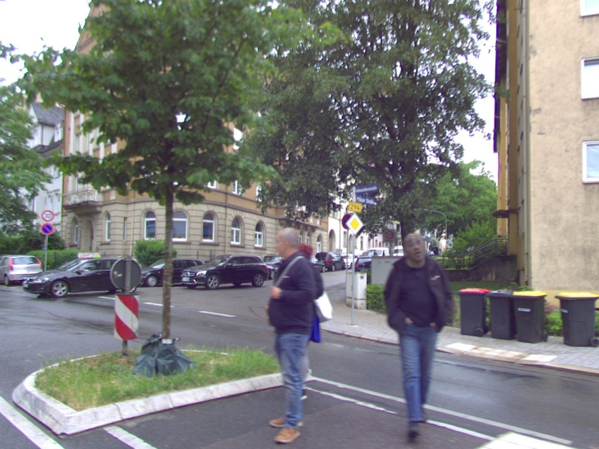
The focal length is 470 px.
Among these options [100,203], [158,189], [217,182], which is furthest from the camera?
[100,203]

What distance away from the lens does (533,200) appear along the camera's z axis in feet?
50.7

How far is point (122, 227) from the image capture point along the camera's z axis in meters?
32.6

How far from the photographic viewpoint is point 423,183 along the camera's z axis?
16.0 m

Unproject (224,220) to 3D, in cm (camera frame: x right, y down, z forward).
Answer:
(-526, -24, 3302)

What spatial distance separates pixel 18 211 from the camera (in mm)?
32204

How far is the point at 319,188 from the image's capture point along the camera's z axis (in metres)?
15.9

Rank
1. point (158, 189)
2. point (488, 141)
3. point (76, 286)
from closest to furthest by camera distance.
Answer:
point (158, 189), point (488, 141), point (76, 286)

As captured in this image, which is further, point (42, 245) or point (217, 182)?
point (42, 245)

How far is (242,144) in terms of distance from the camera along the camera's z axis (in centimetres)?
558

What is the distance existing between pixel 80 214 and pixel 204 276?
19142 mm

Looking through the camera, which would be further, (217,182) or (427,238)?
(217,182)

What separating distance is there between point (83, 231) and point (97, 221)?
2426 mm

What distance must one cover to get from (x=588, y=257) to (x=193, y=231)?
919 inches

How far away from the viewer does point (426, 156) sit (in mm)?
17506

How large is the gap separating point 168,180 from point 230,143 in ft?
2.58

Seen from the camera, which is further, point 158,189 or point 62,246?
point 62,246

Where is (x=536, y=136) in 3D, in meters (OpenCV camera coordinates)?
(8.04, -2.88, 15.60)

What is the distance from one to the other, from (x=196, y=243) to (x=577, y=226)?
75.2 ft

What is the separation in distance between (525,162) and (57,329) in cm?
1684

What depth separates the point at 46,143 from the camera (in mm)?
46379

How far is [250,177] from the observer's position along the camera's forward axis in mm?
5648

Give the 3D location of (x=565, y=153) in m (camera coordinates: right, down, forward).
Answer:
(8.84, -2.30, 15.21)
